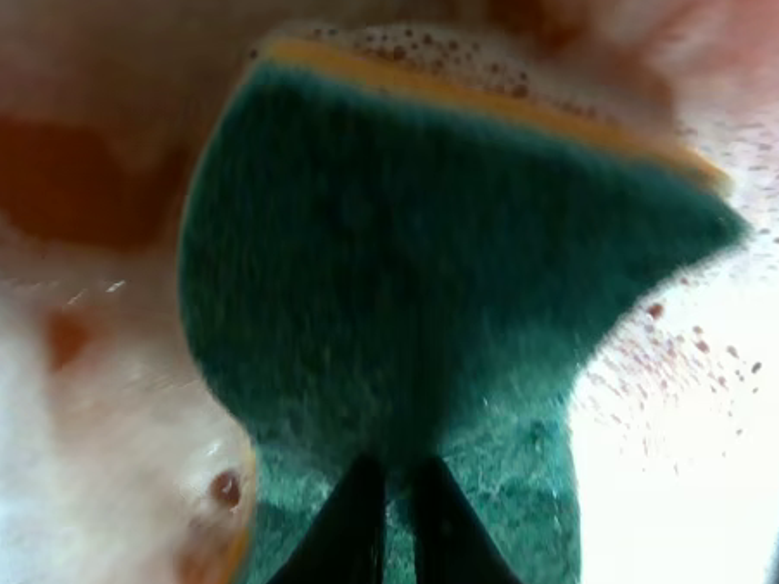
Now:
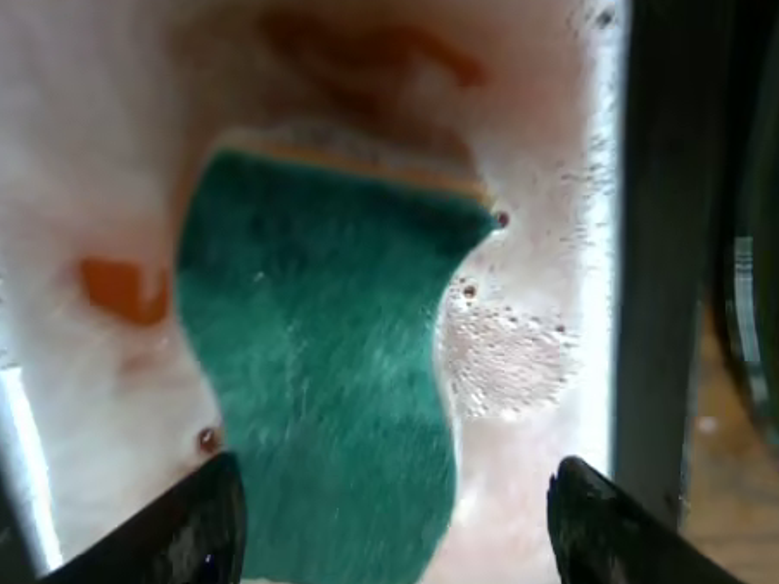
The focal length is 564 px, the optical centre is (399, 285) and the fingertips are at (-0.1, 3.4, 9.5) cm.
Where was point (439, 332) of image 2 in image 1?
[599, 365]
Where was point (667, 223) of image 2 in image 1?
out of view
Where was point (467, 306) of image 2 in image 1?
[646, 330]
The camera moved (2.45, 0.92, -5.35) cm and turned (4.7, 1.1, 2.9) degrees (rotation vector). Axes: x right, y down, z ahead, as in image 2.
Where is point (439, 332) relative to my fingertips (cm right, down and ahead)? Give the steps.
Match in image 1: (599, 365)
Lens distortion: small
Corrected for the turn = (599, 365) rotated by (-4.7, -1.1, -2.9) degrees = (595, 402)
Parallax in x = 595 - 439 = 156 px
Pixels from centre = 595 - 399 = 196 px
Depth = (focal length * move right - pixels from centre * move ahead) / parallax = (564 * 2.45 - 196 * (-5.35)) / 156 = (1381.8 - (-1048.6)) / 156 = 2430.4 / 156 = 15.6 cm
Right of the camera = (x - centre x) * depth / focal length = (439 - 399) * 15.6 / 564 = 1.1 cm
Down from the camera = (y - centre y) * depth / focal length = (332 - 285) * 15.6 / 564 = 1.3 cm
From the fingertips = (right, down, depth) - fingertips = (1.1, 1.3, 15.6) - (-0.1, 3.4, 9.5) = (1.2, -2.1, 6.1) cm
If I closed now, would that point be between the fingertips? no
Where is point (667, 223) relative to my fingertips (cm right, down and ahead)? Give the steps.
Match in image 1: out of view, so can't triangulate
Depth ~ 15.8 cm
Right of the camera = (x - centre x) * depth / focal length = (667 - 399) * 15.8 / 564 = 7.5 cm
Down from the camera = (y - centre y) * depth / focal length = (223 - 285) * 15.8 / 564 = -1.7 cm
From the fingertips = (right, down, depth) - fingertips = (7.5, -1.7, 15.8) - (-0.1, 3.4, 9.5) = (7.6, -5.1, 6.3) cm
If I closed now, would that point be between the fingertips? no
